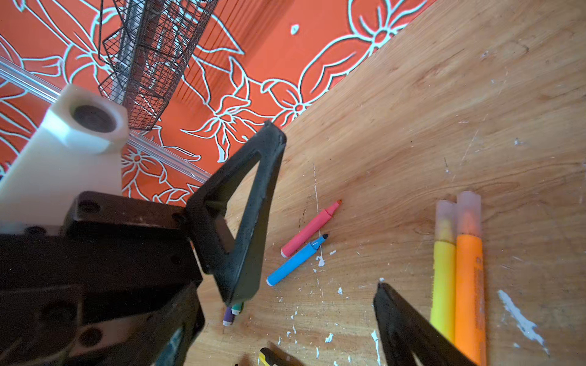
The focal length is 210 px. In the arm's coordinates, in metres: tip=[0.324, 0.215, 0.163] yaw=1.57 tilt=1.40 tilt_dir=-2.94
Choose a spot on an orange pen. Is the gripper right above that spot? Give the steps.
Orange pen: pixel (471, 319)
Where the gripper would land: (428, 342)
Error right in the picture ≈ 0.037 m
Error up in the picture ≈ 0.005 m
Picture right, in the arm's axes = (cos(yaw), sin(yaw)) = (cos(1.57), sin(1.57)) = (0.001, 1.000)
Picture up, in the arm's axes = (-sin(yaw), cos(yaw)) = (-1.000, 0.001)
Move = error right × picture right + error up × picture up = 0.037 × (0.001, 1.000) + 0.005 × (-1.000, 0.001) = (-0.005, 0.037) m
Target = tip + move = (0.324, 0.215) + (-0.005, 0.037) = (0.319, 0.252) m
Length of the move = √((-0.005)² + 0.037²) = 0.037 m
Lined up (within 0.02 m)? 0.037 ≥ 0.02, so no
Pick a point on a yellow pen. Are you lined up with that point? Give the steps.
Yellow pen: pixel (442, 319)
Where the gripper would land: (428, 342)
Error right in the picture ≈ 0.021 m
Error up in the picture ≈ 0.008 m
Picture right, in the arm's axes = (cos(yaw), sin(yaw)) = (cos(1.57), sin(1.57)) = (0.001, 1.000)
Picture up, in the arm's axes = (-sin(yaw), cos(yaw)) = (-1.000, 0.001)
Move = error right × picture right + error up × picture up = 0.021 × (0.001, 1.000) + 0.008 × (-1.000, 0.001) = (-0.008, 0.021) m
Target = tip + move = (0.324, 0.215) + (-0.008, 0.021) = (0.316, 0.236) m
Length of the move = √((-0.008)² + 0.021²) = 0.022 m
Lined up (within 0.02 m)? 0.022 ≥ 0.02, so no
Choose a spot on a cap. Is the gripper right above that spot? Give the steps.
Cap: pixel (468, 200)
Where the gripper would land: (428, 342)
Error right in the picture ≈ 0.080 m
Error up in the picture ≈ 0.076 m
Picture right, in the arm's axes = (cos(yaw), sin(yaw)) = (cos(1.57), sin(1.57)) = (0.001, 1.000)
Picture up, in the arm's axes = (-sin(yaw), cos(yaw)) = (-1.000, 0.001)
Move = error right × picture right + error up × picture up = 0.080 × (0.001, 1.000) + 0.076 × (-1.000, 0.001) = (-0.076, 0.080) m
Target = tip + move = (0.324, 0.215) + (-0.076, 0.080) = (0.248, 0.295) m
Length of the move = √((-0.076)² + 0.080²) = 0.110 m
Lined up (within 0.02 m)? 0.110 ≥ 0.02, so no
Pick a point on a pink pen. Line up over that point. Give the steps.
Pink pen: pixel (287, 250)
Where the gripper would land: (428, 342)
Error right in the picture ≈ -0.139 m
Error up in the picture ≈ 0.126 m
Picture right, in the arm's axes = (cos(yaw), sin(yaw)) = (cos(1.57), sin(1.57)) = (0.001, 1.000)
Picture up, in the arm's axes = (-sin(yaw), cos(yaw)) = (-1.000, 0.001)
Move = error right × picture right + error up × picture up = -0.139 × (0.001, 1.000) + 0.126 × (-1.000, 0.001) = (-0.126, -0.139) m
Target = tip + move = (0.324, 0.215) + (-0.126, -0.139) = (0.198, 0.076) m
Length of the move = √((-0.126)² + (-0.139)²) = 0.188 m
Lined up before moving (within 0.02 m)? 0.188 ≥ 0.02, so no
